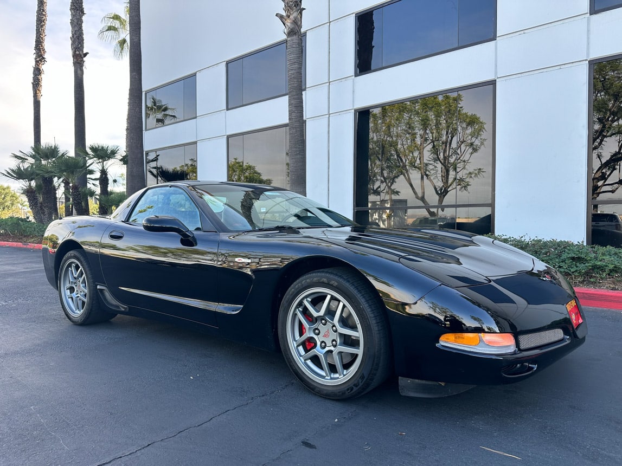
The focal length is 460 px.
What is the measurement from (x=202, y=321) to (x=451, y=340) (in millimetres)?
1762

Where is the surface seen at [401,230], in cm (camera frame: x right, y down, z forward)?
(70, -2, 361)

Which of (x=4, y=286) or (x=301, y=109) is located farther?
(x=301, y=109)

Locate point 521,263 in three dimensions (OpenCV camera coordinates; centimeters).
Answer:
(137, 20, 301)

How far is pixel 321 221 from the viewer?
3.83 m

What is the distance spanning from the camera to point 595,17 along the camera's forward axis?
27.6 feet

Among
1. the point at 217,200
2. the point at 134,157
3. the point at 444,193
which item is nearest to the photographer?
the point at 217,200

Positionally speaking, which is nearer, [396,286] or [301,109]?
[396,286]

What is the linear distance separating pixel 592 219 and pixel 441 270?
7570 millimetres

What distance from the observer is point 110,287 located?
4.04 metres

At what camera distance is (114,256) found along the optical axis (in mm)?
3955

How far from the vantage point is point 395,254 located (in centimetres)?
263

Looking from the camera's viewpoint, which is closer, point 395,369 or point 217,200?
point 395,369

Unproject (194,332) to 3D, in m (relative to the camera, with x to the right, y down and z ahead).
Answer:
(-1.05, 0.90, 4.18)

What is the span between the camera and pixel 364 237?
305 cm

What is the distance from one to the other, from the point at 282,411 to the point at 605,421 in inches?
66.6

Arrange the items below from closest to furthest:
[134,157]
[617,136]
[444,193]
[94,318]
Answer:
[94,318]
[617,136]
[444,193]
[134,157]

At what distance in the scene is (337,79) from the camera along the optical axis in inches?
490

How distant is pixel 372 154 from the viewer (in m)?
12.1

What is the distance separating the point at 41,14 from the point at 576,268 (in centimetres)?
2244

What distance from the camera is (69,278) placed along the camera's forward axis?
15.0ft

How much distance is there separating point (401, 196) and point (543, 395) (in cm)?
903

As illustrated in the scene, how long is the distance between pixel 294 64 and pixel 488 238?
261 inches
